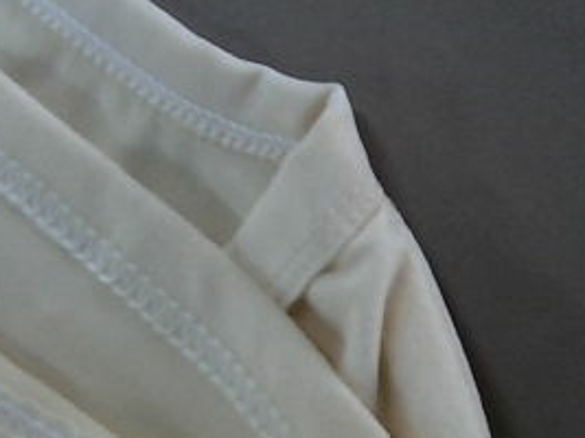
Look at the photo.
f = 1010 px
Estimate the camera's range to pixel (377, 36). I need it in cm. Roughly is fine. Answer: Somewhere near 19 cm.
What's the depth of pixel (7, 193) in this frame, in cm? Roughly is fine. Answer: I'd estimate 20 cm.
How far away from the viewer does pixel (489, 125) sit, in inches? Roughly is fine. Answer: 7 in from the camera.
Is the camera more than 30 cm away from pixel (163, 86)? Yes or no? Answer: no
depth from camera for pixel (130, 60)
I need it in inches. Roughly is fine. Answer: 8 in, roughly.
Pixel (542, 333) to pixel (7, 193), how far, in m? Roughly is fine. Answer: I'd say 0.10 m.
